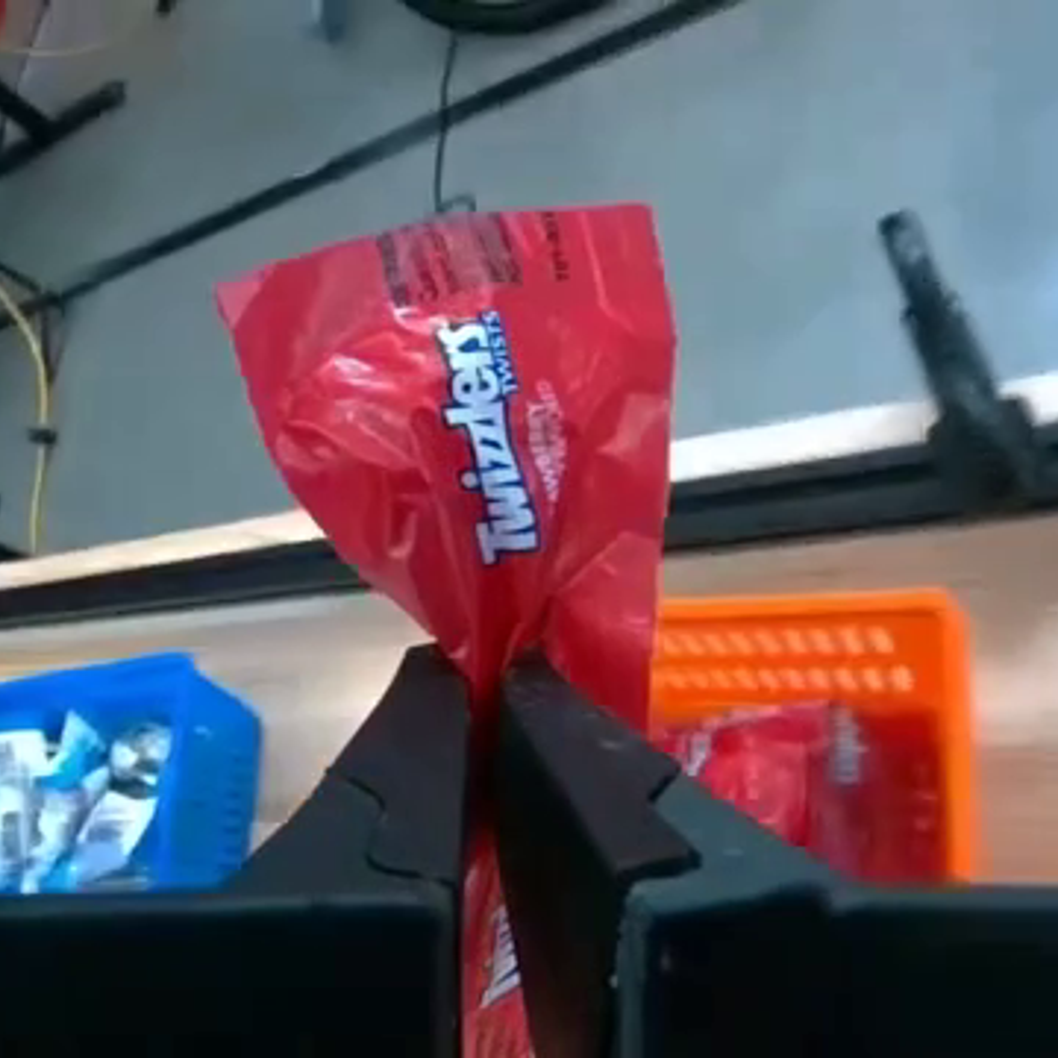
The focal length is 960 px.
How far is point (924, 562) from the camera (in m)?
0.277
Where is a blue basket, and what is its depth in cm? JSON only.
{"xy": [142, 689], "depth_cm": 40.0}
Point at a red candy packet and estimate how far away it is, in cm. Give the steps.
Location: (456, 342)
Edges: (288, 486), (664, 464)
Size in pixels = √((664 - 288)² + (486 - 464)²) = 377 px
True size ≈ 4.3 cm
Depth = focal length · true size / size in pixels = 960 · 4.3 / 377 = 10.9 cm
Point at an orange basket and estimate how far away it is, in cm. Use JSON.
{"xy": [868, 650], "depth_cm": 24.4}
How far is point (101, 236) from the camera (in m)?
2.637
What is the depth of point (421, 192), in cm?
187.6
